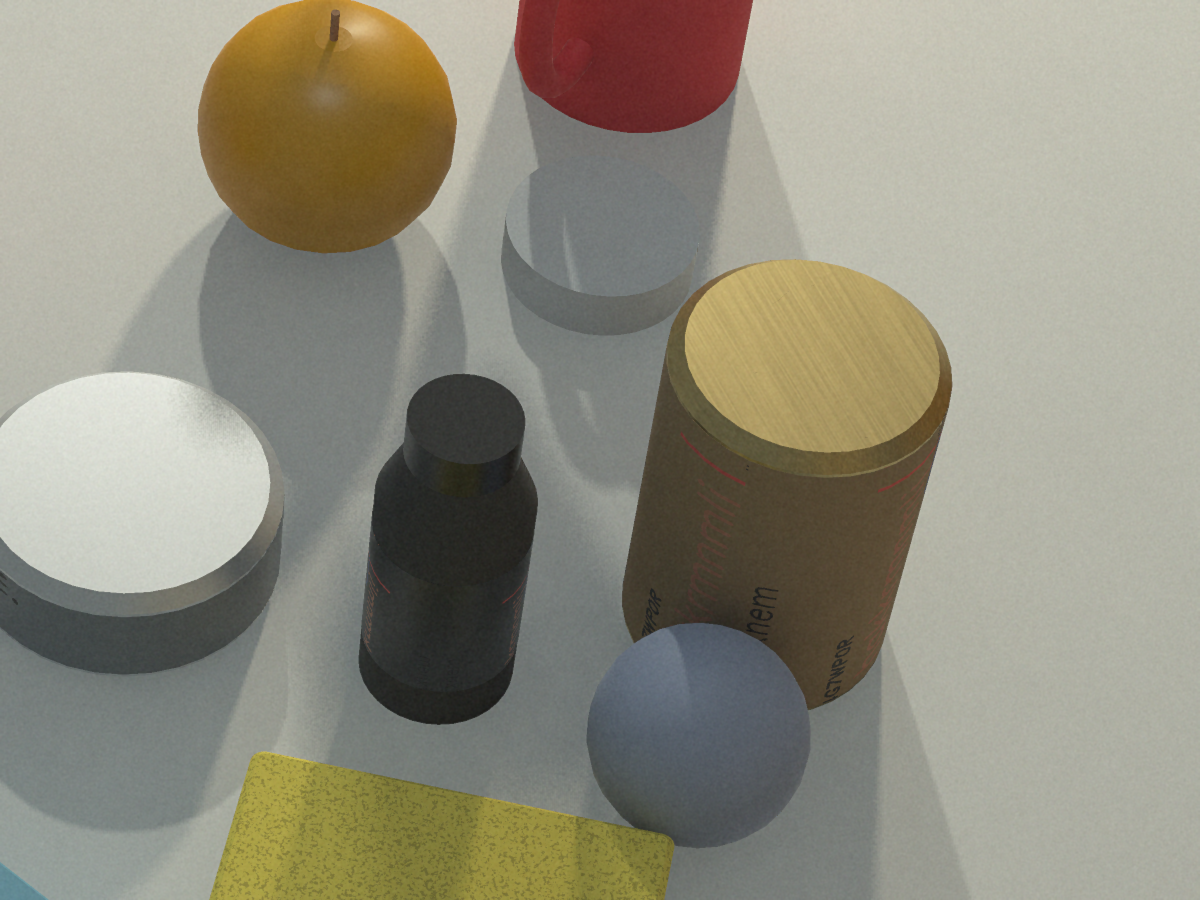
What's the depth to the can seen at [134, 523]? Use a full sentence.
The camera sees the can seen at [134, 523] at a depth of 950 mm.
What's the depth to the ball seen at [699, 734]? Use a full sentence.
The camera sees the ball seen at [699, 734] at a depth of 904 mm.
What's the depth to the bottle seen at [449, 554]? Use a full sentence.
The camera sees the bottle seen at [449, 554] at a depth of 908 mm.
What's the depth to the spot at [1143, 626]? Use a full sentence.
The camera sees the spot at [1143, 626] at a depth of 1011 mm.
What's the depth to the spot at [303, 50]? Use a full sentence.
The camera sees the spot at [303, 50] at a depth of 1025 mm.
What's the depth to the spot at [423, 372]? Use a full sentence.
The camera sees the spot at [423, 372] at a depth of 1043 mm.
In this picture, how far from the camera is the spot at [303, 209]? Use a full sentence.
The depth of the spot at [303, 209] is 1029 mm.
